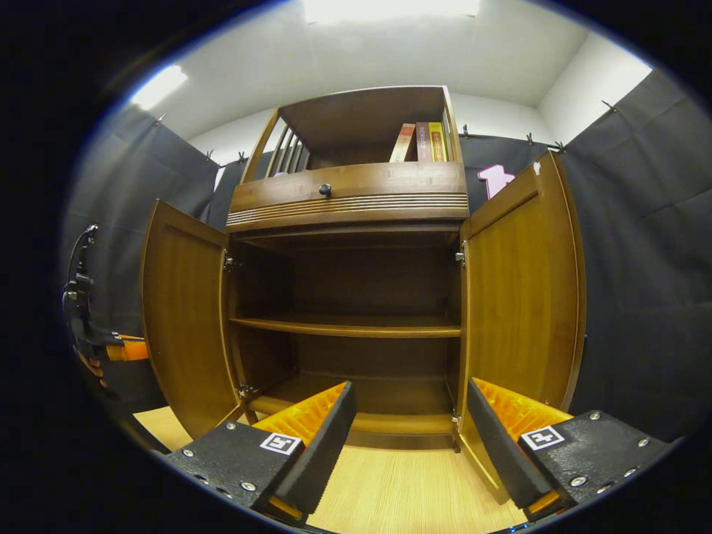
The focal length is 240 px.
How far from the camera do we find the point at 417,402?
1.913 feet

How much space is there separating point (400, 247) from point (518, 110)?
241.6 centimetres

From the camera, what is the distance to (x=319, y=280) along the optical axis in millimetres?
889

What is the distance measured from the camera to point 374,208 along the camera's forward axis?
0.458 m

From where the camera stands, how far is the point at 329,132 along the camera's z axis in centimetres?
85.6

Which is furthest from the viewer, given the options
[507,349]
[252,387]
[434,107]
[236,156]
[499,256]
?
[236,156]

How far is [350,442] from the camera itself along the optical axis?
0.489 metres

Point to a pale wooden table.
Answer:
(400, 493)

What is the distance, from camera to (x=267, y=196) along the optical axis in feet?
1.741

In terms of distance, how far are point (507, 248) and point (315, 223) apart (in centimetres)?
36.9

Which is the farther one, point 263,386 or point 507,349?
point 263,386

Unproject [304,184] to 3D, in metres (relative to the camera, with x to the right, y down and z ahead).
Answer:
(-0.126, -0.214, 0.513)

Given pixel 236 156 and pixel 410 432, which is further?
pixel 236 156

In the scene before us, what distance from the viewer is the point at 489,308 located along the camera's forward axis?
304 mm

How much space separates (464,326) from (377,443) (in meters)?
0.460

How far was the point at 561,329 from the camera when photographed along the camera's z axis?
5.19 inches

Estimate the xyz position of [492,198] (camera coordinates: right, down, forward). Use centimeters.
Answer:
(18.7, -11.3, 28.0)

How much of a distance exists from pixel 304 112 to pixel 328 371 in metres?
1.146
